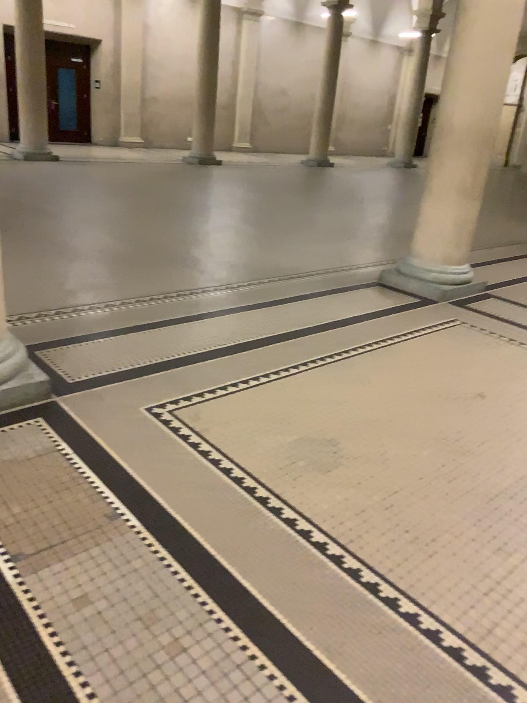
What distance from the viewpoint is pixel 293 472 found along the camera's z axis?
2539 millimetres

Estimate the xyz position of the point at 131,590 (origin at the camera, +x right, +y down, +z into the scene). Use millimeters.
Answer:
(-412, 778, 1842)

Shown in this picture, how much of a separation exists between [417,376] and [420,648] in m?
2.03

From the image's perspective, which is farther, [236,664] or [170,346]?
[170,346]

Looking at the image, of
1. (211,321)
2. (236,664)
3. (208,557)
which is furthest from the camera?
(211,321)

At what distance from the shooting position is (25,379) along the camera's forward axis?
2865 mm

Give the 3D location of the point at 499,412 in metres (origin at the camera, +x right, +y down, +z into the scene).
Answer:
(1.33, 0.38, 3.26)

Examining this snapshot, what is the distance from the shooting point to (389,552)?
2.11 metres

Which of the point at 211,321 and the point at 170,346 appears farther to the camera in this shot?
the point at 211,321

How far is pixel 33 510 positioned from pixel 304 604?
3.41ft

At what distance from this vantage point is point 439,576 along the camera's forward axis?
202cm

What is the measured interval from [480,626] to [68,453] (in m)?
1.70

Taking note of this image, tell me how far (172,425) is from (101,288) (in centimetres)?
218

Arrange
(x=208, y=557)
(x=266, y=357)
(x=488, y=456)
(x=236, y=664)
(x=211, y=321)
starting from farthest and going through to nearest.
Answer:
(x=211, y=321) → (x=266, y=357) → (x=488, y=456) → (x=208, y=557) → (x=236, y=664)

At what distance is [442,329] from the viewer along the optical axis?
14.5ft

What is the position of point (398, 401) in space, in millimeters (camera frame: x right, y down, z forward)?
(758, 319, 3264)

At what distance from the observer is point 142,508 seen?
2217 millimetres

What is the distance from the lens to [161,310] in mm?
4320

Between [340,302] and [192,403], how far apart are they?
2.21 metres

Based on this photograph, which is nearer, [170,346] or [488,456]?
[488,456]

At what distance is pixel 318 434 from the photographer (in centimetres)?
286

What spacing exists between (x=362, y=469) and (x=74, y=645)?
4.59 ft

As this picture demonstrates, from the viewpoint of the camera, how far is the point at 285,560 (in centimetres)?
203
